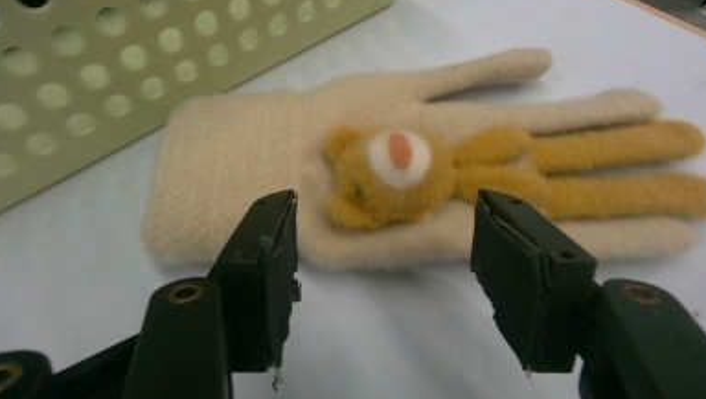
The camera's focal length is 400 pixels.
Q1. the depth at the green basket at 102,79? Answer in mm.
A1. 145 millimetres

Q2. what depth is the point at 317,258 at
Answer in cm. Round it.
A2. 13 centimetres

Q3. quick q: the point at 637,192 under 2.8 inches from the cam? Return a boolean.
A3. false

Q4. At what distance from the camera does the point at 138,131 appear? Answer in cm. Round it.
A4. 17 centimetres

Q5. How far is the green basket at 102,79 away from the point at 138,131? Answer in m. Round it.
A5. 0.03 metres

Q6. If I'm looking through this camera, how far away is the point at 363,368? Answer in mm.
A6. 124 millimetres

